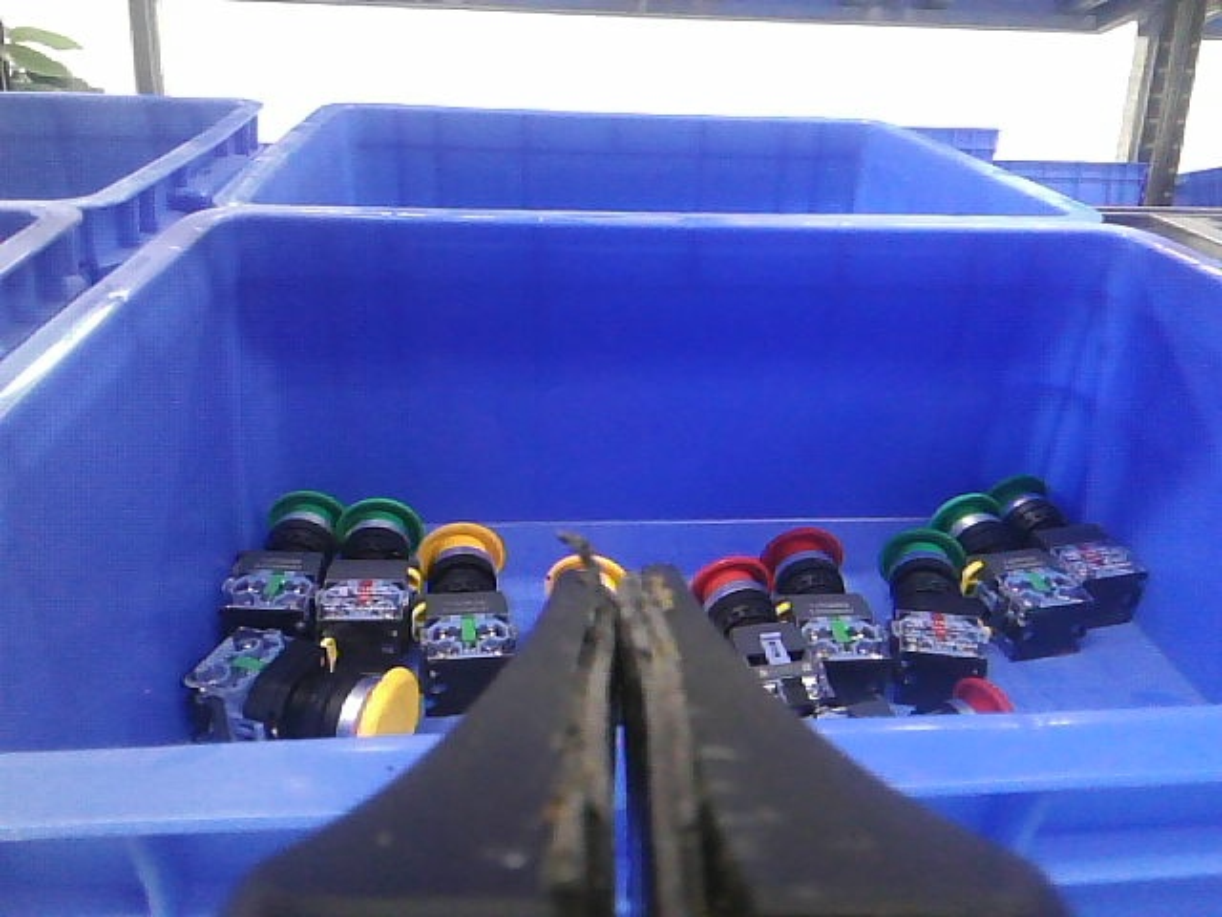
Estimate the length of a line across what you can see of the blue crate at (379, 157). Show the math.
Real span: about 42.2 cm
Edges: (263, 155), (982, 165)
Span in the image = sqrt((982 - 263)^2 + (165 - 155)^2) = 719 px
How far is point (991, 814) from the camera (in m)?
0.16
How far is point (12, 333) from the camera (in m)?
0.34
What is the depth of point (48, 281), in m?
0.36
